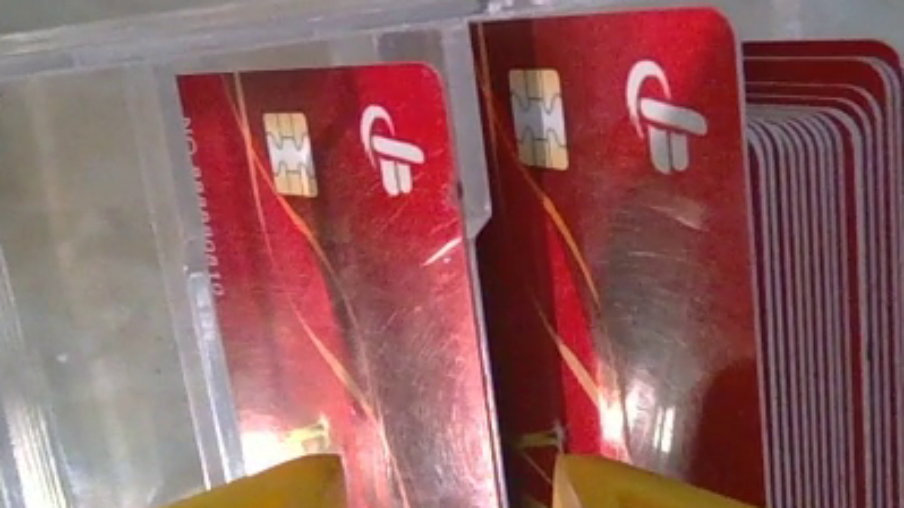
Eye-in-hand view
**relative to the credit card at pixel column 356, row 334, is the credit cards at pixel column 619, row 266 left or right in the picture?**
right

**i'm wondering: would 4.9 cm forward take the fingertips past the credit card at pixel column 356, row 334? Return a boolean.**
true

